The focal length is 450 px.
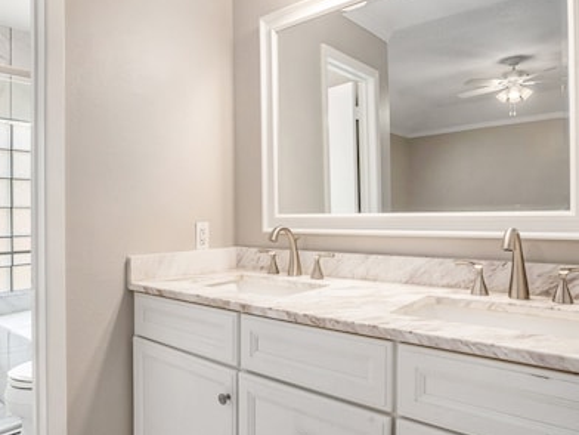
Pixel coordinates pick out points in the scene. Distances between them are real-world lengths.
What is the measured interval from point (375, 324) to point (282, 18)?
139 centimetres

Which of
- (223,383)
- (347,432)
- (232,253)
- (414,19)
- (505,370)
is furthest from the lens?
(232,253)

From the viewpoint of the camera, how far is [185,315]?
1417mm

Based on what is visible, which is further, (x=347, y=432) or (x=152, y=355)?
(x=152, y=355)

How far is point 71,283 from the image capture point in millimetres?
1448

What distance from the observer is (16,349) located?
2.29 m

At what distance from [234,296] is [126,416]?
73 cm

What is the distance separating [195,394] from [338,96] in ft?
3.93

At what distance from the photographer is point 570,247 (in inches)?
51.2

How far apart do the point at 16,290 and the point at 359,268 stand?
218 cm

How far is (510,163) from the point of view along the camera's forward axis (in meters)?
1.40

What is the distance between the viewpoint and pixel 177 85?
5.89 ft

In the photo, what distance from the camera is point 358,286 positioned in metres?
1.53

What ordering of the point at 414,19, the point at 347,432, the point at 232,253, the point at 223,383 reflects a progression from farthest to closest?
the point at 232,253
the point at 414,19
the point at 223,383
the point at 347,432

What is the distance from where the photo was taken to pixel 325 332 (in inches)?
42.9

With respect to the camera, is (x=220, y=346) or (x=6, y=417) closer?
(x=220, y=346)

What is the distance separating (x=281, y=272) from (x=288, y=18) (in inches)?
41.7

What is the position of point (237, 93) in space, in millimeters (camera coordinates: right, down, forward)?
(-247, -570, 2042)

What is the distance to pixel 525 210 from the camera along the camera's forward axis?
1.37 meters

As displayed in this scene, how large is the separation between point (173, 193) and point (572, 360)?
4.63ft

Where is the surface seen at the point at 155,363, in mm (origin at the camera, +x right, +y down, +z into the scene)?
(-467, 505, 1524)

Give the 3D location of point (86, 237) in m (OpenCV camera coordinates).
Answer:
(-0.70, 0.07, 1.49)
